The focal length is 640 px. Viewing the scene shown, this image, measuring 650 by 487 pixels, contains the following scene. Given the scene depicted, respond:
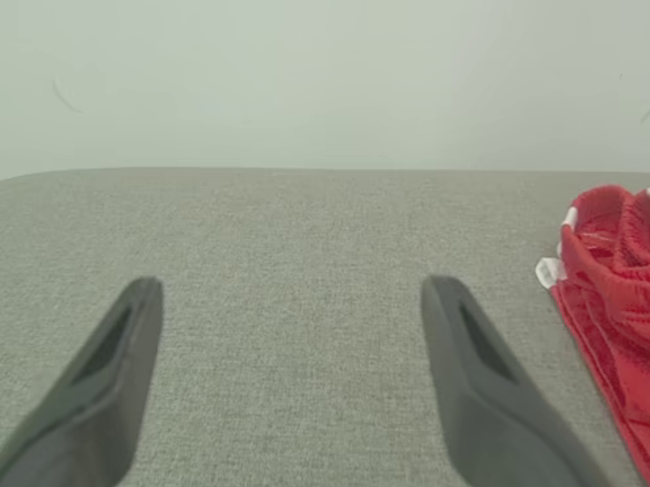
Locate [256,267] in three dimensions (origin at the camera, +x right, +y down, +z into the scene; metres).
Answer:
(-0.039, 0.013, 0.359)

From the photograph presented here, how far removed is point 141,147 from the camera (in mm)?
691

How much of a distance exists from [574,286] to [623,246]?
0.028 meters

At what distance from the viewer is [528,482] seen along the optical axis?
80mm

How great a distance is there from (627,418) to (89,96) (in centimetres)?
59.9

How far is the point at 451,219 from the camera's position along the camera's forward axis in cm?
40.9

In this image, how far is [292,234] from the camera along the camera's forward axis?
394 millimetres

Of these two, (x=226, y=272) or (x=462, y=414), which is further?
(x=226, y=272)

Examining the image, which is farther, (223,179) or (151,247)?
(223,179)

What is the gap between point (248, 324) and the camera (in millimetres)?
313

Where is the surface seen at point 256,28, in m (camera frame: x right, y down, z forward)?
(-0.067, -0.209, 0.633)

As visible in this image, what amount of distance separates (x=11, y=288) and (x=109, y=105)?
362mm

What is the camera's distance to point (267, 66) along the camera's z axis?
25.49 inches

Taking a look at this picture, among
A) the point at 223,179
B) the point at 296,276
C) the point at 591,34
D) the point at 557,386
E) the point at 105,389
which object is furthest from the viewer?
the point at 591,34

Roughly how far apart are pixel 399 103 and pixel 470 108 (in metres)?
0.070

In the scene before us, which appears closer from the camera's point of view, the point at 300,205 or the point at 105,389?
the point at 105,389

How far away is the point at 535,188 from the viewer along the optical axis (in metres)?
0.458

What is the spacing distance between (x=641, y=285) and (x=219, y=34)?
496mm

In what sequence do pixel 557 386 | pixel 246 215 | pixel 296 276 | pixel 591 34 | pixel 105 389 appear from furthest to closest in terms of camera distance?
pixel 591 34
pixel 246 215
pixel 296 276
pixel 557 386
pixel 105 389

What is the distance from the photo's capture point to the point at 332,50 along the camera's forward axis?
0.638 m

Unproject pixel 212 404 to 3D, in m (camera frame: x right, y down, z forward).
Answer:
(-0.048, 0.069, 0.268)

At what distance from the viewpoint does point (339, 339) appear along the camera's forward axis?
0.302 meters

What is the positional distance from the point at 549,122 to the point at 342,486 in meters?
0.516
